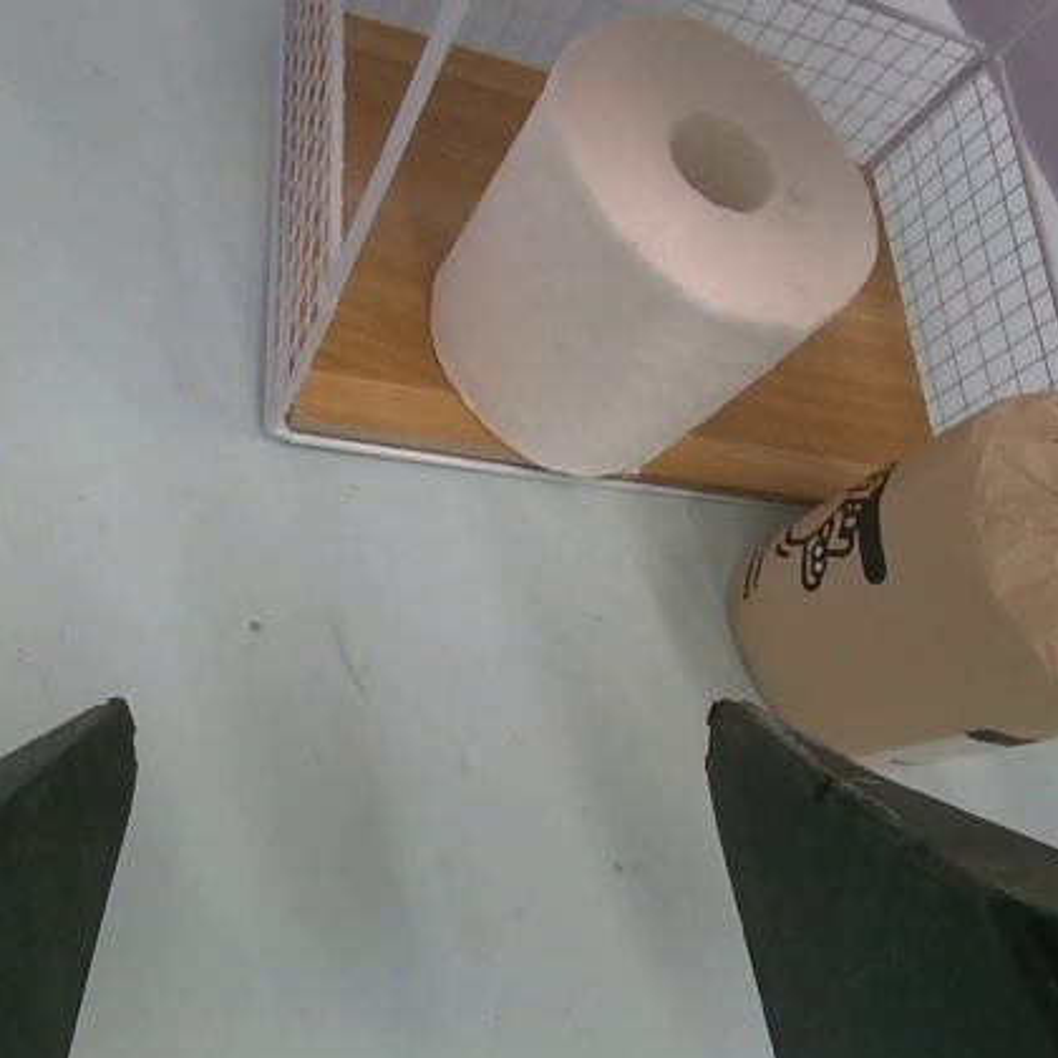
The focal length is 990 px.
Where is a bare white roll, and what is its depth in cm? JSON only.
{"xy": [668, 227], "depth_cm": 27.0}
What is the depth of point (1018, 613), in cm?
27.6
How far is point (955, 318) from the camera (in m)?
0.432
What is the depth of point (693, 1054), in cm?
32.1
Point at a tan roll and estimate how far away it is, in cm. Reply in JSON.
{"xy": [1016, 585], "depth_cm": 27.6}
